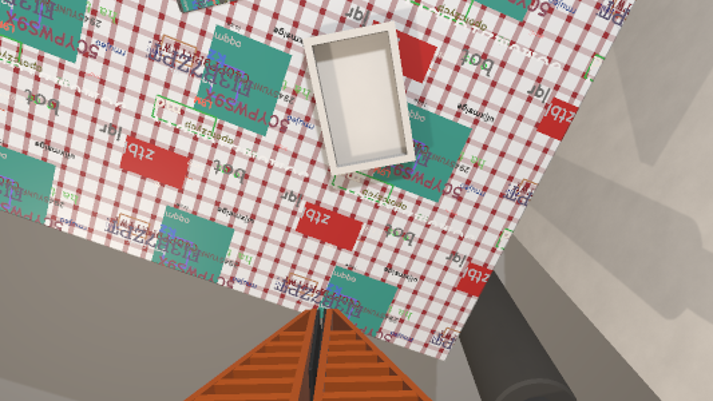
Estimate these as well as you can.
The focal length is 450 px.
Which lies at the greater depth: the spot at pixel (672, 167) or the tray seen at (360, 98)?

The spot at pixel (672, 167)

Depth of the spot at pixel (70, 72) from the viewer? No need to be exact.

About 37cm

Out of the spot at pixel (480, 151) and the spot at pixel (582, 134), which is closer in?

The spot at pixel (480, 151)

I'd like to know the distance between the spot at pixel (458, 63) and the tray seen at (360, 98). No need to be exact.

About 8cm

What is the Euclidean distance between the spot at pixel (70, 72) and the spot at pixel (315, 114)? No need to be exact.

About 20cm

